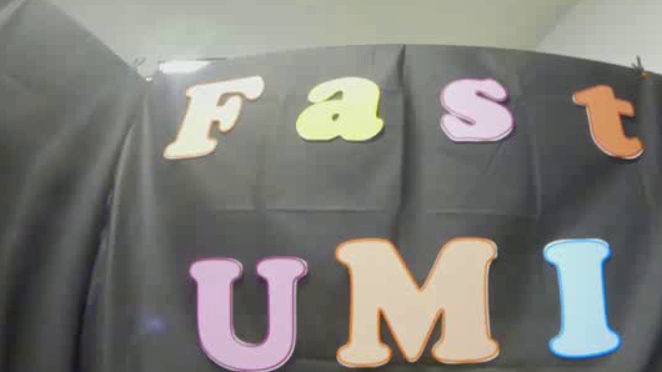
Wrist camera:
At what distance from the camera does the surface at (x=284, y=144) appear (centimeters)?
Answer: 116.7 centimeters
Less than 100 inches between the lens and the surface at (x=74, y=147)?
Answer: yes
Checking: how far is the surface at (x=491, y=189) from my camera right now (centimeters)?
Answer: 97.1 centimeters
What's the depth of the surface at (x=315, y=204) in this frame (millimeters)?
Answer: 1052 millimeters
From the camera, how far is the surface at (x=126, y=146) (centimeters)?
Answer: 126.1 centimeters
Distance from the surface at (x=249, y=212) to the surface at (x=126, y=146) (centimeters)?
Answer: 56.0 centimeters
